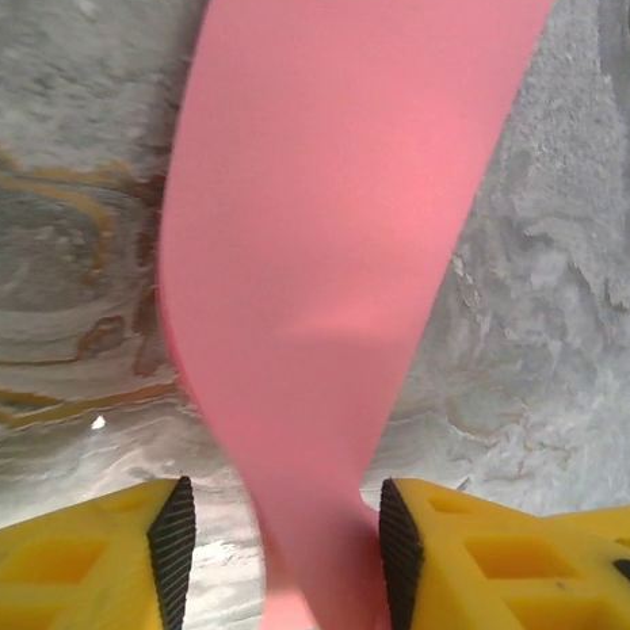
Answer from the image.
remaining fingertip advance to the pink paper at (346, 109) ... 5 centimeters
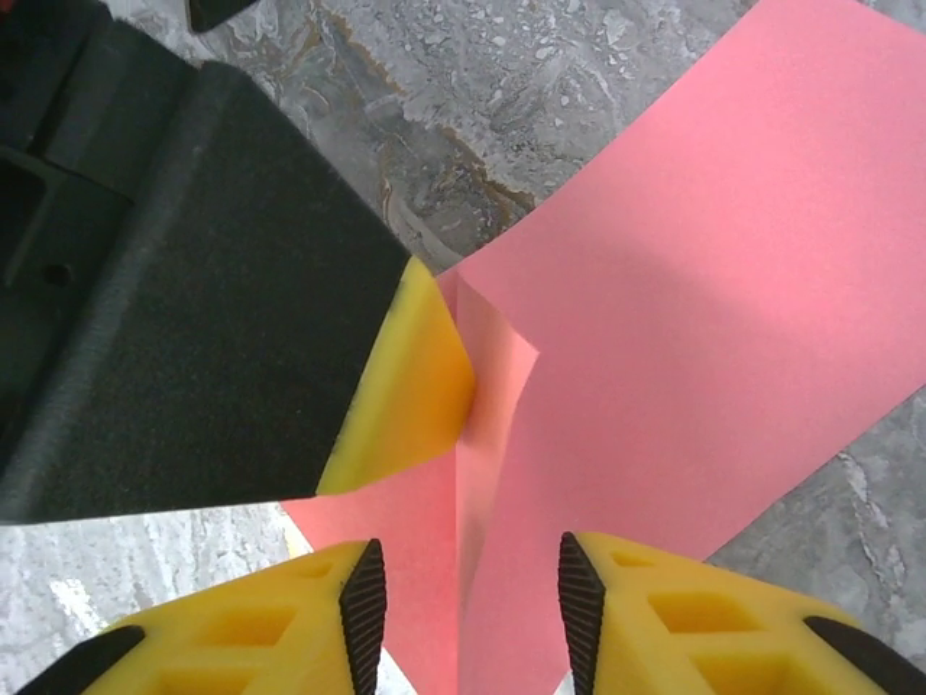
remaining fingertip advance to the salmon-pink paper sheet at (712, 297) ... 6 centimeters
